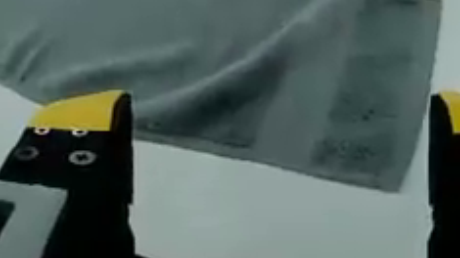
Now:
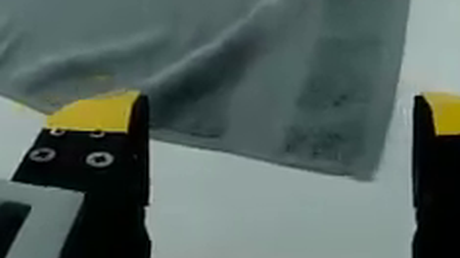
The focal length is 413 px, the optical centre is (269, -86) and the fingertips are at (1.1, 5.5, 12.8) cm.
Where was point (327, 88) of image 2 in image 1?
[357, 103]
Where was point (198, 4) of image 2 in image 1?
[230, 17]
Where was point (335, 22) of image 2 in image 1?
[366, 39]
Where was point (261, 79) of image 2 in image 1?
[293, 92]
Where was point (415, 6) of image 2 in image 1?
[446, 25]
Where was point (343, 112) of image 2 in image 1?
[372, 126]
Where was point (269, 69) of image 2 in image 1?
[301, 83]
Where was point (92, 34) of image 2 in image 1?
[123, 43]
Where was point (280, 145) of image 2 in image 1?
[311, 157]
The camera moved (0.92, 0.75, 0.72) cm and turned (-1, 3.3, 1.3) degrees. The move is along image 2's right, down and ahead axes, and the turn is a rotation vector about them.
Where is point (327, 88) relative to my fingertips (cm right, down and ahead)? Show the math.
Match in image 1: (357, 103)
Lens distortion: too large to triangulate
Estimated depth ≈ 23.8 cm
Right of the camera ≈ 3.6 cm
Down from the camera ≈ 10.9 cm
Offset = (right, down, depth) − fingertips = (3.6, 10.9, 23.8) − (1.1, 5.5, 12.8) = (2.5, 5.4, 11.0) cm
Is that point where the fingertips would close? no
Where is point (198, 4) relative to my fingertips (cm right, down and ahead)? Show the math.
Match in image 1: (230, 17)
Lens distortion: too large to triangulate
Estimated depth ≈ 32.4 cm
Right of the camera ≈ -5.7 cm
Down from the camera ≈ 7.4 cm
Offset = (right, down, depth) − fingertips = (-5.7, 7.4, 32.4) − (1.1, 5.5, 12.8) = (-6.8, 1.9, 19.6) cm
Is that point where the fingertips would close? no
